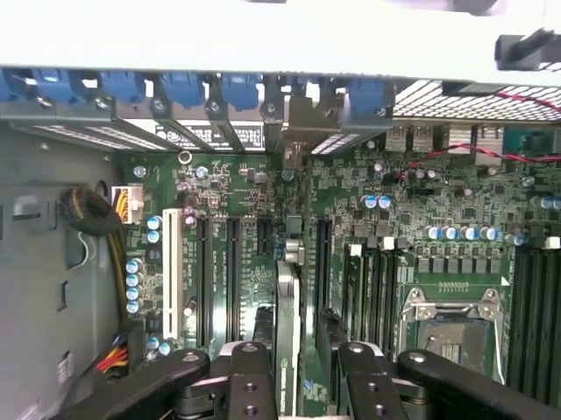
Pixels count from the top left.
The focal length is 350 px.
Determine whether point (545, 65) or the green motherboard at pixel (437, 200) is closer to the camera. Of point (545, 65) and the green motherboard at pixel (437, 200), the camera is closer to point (545, 65).
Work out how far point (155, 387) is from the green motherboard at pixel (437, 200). The Euclidean distance from point (155, 387) to the green motherboard at pixel (437, 200) measures 0.217 meters.
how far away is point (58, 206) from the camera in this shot Along the camera's viewing axis, point (58, 206) is 0.172 meters out.
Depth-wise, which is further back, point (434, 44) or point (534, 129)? Seen from the camera, of point (434, 44) and point (534, 129) the further one is point (534, 129).
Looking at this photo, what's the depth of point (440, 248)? Point (440, 248) sits 0.243 meters from the camera.
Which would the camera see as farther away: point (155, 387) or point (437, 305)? In this photo, of point (155, 387) and point (437, 305), the more distant one is point (437, 305).
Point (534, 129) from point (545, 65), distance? The actual distance between point (534, 129) and point (545, 65) is close to 0.162 meters.
